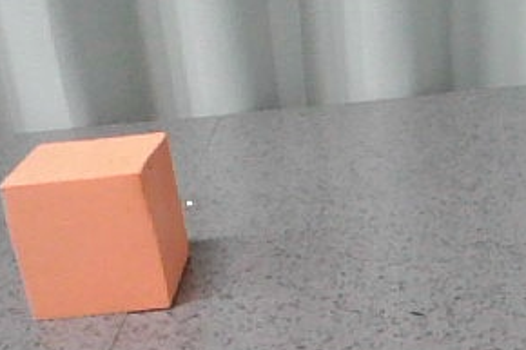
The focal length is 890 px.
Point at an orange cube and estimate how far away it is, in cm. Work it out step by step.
Pixel: (91, 205)
Edge pixels: (10, 235), (182, 218)
Size in pixels = √((182 − 10)² + (235 − 218)²) = 173 px
True size ≈ 7.8 cm
Depth = focal length × true size / size in pixels = 890 × 7.8 / 173 = 40.1 cm
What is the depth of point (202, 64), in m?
0.67
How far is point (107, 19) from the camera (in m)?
0.69
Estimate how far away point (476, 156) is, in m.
0.53
